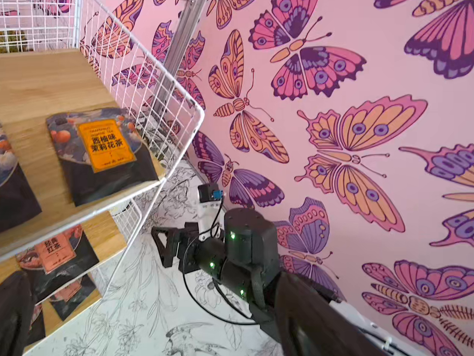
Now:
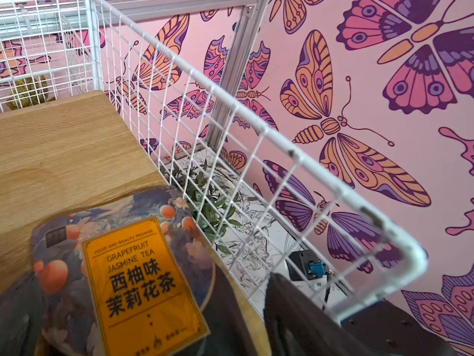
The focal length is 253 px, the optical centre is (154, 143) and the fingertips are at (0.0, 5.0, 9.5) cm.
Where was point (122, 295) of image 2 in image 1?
[98, 145]
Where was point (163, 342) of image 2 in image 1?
[116, 161]
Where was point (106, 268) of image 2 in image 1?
[90, 135]
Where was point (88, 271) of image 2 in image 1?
[80, 135]
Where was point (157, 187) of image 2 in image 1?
[115, 108]
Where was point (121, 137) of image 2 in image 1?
[93, 79]
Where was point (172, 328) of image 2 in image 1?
[120, 157]
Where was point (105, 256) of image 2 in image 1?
[89, 130]
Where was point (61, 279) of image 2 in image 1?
[67, 137]
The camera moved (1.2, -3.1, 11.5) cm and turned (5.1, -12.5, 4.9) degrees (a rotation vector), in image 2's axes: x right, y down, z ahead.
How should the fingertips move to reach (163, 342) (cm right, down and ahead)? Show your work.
Match in image 1: (116, 161)
Lens distortion: small
With the camera's turn undone = (116, 161) rotated by (-5.1, 12.5, -4.9) degrees = (174, 184)
Disparity in y = 184 − 342 = -158 px
Pixels from centre = 184 − 143 = 41 px
Depth = (focal length × move down − pixels from centre × move ahead) / disparity = (253 × (-3.1) − 41 × 11.5) / (-158) = (-784.3 − 471.5) / (-158) = -1255.8 / (-158) = 7.9 cm
Right of the camera ≈ 0.3 cm
Down from the camera ≈ 5.8 cm
From the fingertips = (right, down, depth) − fingertips = (0.3, 5.8, 7.9) − (0.0, 5.0, 9.5) = (0.3, 0.8, -1.6) cm
Between the fingers? yes
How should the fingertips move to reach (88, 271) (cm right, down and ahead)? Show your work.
Match in image 1: (80, 135)
Lens distortion: small, but non-square pixels can throw off triangulation
Depth by eye ≈ 10.3 cm
Right of the camera ≈ -2.7 cm
Down from the camera ≈ 4.9 cm
From the fingertips = (right, down, depth) − fingertips = (-2.7, 4.9, 10.3) − (0.0, 5.0, 9.5) = (-2.7, -0.1, 0.8) cm
Between the fingers? maybe
